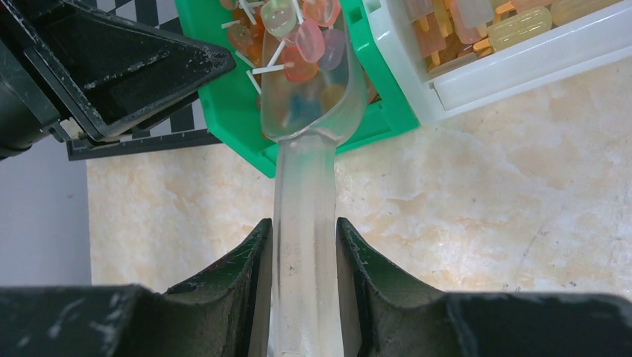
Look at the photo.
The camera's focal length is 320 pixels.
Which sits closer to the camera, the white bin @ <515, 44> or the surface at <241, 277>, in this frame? The surface at <241, 277> is closer to the camera.
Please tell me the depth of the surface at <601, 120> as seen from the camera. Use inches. The camera is 6.7 inches from the surface at <601, 120>.
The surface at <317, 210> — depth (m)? I'd say 0.140 metres.
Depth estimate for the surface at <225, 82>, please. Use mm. Maybe 227 millimetres.
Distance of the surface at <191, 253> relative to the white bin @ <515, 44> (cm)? Around 34.7 centimetres.
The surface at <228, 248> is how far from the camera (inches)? Maybe 13.0 inches.
